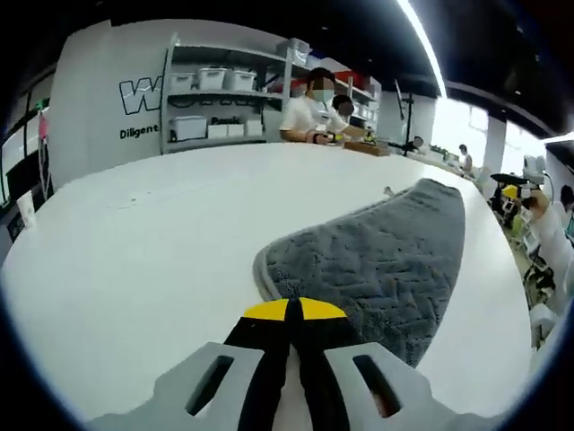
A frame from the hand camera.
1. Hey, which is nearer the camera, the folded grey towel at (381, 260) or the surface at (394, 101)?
the folded grey towel at (381, 260)
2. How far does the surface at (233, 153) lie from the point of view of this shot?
71.3 cm
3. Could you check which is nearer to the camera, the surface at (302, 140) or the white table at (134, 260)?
the white table at (134, 260)
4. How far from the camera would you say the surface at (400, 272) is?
14.6 cm
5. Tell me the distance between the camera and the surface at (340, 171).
55.2 cm
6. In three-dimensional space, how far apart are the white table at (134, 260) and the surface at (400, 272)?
26.2 cm
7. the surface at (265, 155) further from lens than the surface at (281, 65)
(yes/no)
no
